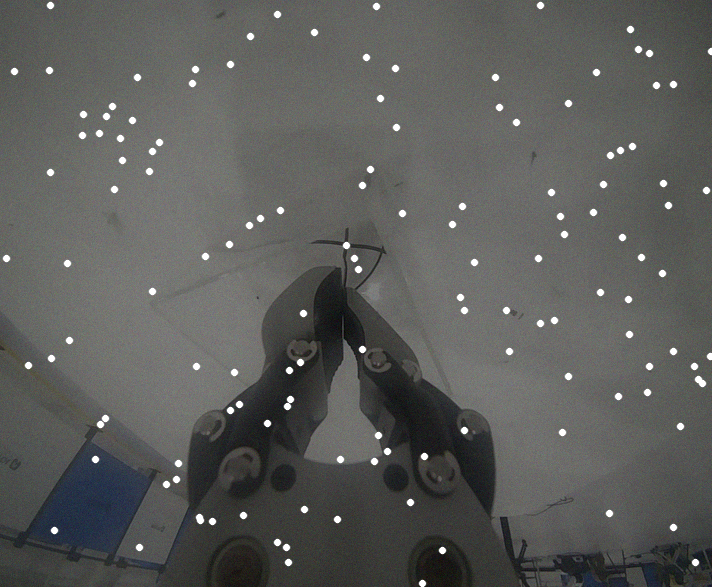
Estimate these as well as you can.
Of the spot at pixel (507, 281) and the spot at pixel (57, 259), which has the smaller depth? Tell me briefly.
Going with the spot at pixel (507, 281).
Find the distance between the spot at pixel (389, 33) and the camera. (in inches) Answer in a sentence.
It's about 3.0 inches away.
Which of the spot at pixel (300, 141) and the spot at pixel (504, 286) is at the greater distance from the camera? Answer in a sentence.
The more distant is the spot at pixel (504, 286).
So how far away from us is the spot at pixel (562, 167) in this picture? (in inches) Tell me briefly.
Maybe 3.7 inches.
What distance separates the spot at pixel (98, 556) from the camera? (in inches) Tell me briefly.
Looks like 95.3 inches.
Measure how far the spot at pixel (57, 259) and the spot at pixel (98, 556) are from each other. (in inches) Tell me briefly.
Looks like 171.5 inches.
